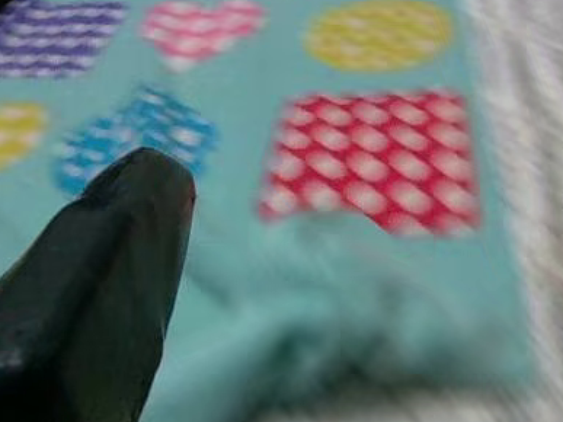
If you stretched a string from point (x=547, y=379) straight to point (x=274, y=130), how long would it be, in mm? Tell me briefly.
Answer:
It's about 254 millimetres.
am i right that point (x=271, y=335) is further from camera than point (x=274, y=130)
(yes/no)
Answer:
No
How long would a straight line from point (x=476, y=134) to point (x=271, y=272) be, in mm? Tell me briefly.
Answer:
About 215 millimetres apart.
